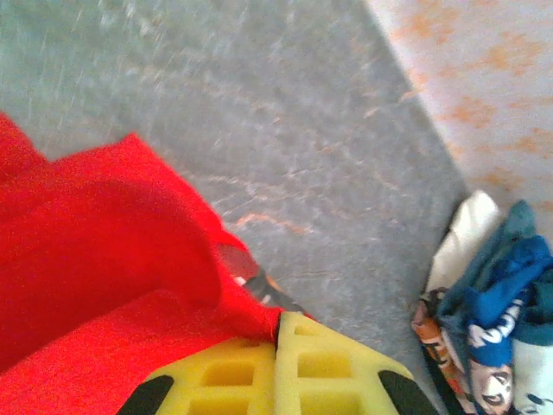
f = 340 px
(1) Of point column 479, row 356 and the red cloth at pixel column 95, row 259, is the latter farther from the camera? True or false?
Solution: false
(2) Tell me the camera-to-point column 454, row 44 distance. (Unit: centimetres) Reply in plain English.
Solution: The distance from the camera to point column 454, row 44 is 38.8cm.
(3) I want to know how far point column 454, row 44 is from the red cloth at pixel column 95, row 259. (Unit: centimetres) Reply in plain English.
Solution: Measured point to point, point column 454, row 44 and the red cloth at pixel column 95, row 259 are 42.7cm apart.
